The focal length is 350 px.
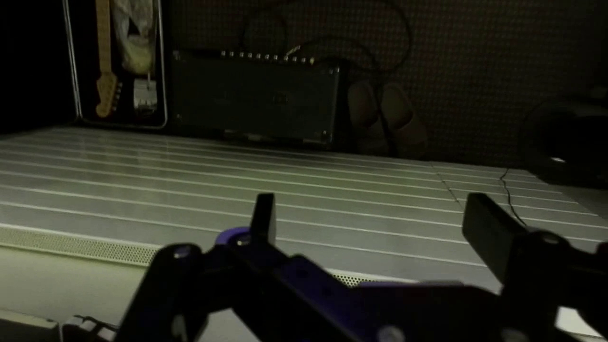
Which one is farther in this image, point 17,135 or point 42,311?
point 17,135

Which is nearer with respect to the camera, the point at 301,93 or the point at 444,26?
the point at 301,93

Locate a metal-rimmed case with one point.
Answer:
(164, 85)

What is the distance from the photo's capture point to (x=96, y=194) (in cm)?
74.7

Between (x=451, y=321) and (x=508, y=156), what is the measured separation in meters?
1.412

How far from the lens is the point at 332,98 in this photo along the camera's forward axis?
0.928 metres

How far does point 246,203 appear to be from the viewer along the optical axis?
0.755 m

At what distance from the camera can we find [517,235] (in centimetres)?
12.5

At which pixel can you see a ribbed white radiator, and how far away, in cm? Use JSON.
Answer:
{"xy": [156, 190], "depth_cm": 78.8}

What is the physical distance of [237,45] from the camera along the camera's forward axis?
1337mm

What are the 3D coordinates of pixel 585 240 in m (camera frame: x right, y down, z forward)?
(0.547, 0.135, 0.676)

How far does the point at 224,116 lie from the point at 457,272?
0.722m

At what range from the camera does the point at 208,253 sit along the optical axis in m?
0.117

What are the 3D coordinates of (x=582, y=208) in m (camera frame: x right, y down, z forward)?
(0.680, 0.093, 0.849)

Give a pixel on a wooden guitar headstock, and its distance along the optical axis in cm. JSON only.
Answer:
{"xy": [106, 92], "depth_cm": 140.6}

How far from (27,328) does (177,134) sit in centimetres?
111.5

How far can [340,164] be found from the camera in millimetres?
1117

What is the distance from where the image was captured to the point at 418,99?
129.0cm

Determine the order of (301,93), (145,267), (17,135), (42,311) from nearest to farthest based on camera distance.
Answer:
1. (42,311)
2. (145,267)
3. (301,93)
4. (17,135)

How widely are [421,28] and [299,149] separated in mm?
603
